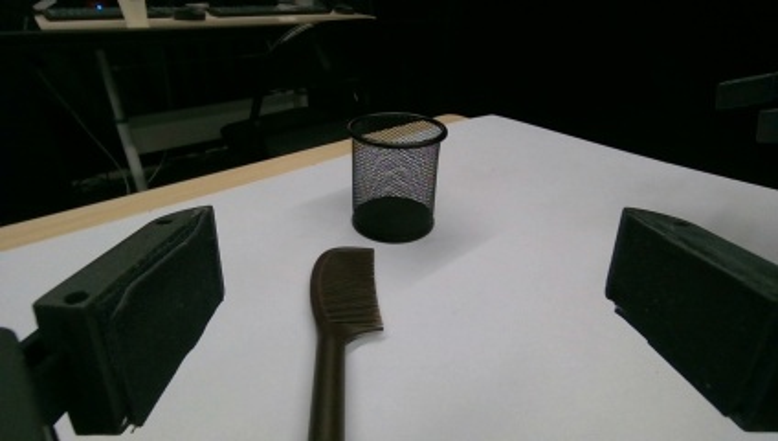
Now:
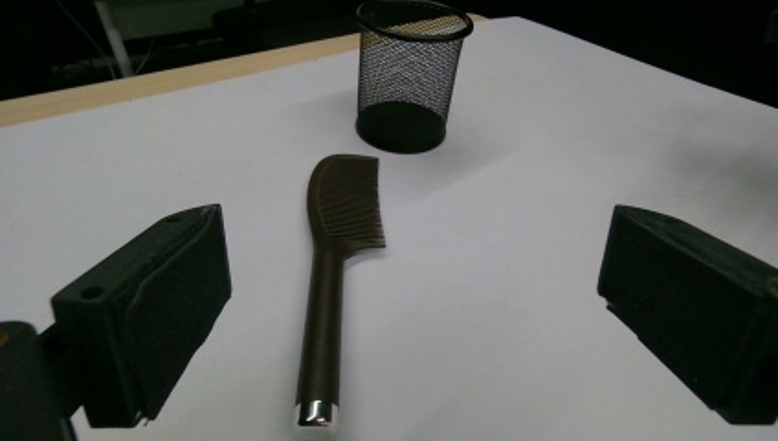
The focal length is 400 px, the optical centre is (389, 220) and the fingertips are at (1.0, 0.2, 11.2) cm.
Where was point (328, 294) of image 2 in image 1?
[332, 377]
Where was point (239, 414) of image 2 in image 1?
out of view
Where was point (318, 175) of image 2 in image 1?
[319, 268]
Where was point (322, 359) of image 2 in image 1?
[327, 437]
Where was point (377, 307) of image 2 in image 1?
[378, 388]
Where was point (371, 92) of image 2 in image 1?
[364, 191]
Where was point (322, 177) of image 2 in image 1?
[322, 269]
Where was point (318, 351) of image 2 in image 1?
[324, 430]
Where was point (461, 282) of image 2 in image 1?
[457, 357]
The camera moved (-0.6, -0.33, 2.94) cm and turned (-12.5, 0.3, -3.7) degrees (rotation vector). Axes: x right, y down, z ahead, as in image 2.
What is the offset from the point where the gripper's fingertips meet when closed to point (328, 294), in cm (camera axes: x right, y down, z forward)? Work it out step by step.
Match in image 1: (332, 377)
Lens distortion: small
With the camera's turn undone = (332, 377) rotated by (12.5, -0.3, 3.7) degrees = (326, 279)
Parallax in y = 279 - 294 = -15 px
Pixels from centre = 279 - 220 = 59 px
Depth = (focal length · move down - pixels from centre · move ahead) / parallax = (400 · (-0.33) - 59 · 2.94) / (-15) = (-132 - 173.46) / (-15) = -305.46 / (-15) = 20.4 cm
Right of the camera = (x - centre x) · depth / focal length = (328 - 389) · 20.4 / 400 = -3.1 cm
Down from the camera = (y - centre y) · depth / focal length = (294 - 220) · 20.4 / 400 = 3.8 cm
Offset = (right, down, depth) - fingertips = (-3.1, 3.8, 20.4) - (1.0, 0.2, 11.2) = (-4.1, 3.6, 9.2) cm
Between the fingers? no
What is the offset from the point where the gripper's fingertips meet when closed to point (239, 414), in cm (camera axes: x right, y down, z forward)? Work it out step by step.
Match in image 1: out of view, so can't triangulate
Depth by eye ≈ 17.8 cm
Right of the camera = (x - centre x) · depth / focal length = (239 - 389) · 17.8 / 400 = -6.7 cm
Down from the camera = (y - centre y) · depth / focal length = (414 - 220) · 17.8 / 400 = 8.6 cm
Offset = (right, down, depth) - fingertips = (-6.7, 8.6, 17.8) - (1.0, 0.2, 11.2) = (-7.7, 8.4, 6.6) cm
Between the fingers? no
